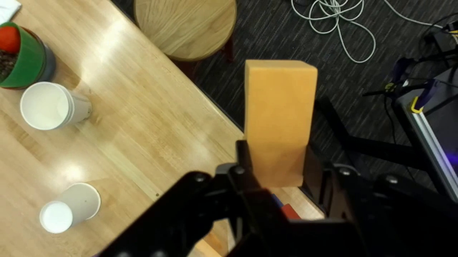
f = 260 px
Along whichever side is longest, how long is the orange arch block?
Roughly 8.1 cm
How broad is the orange arch block?
Roughly 4.0 cm
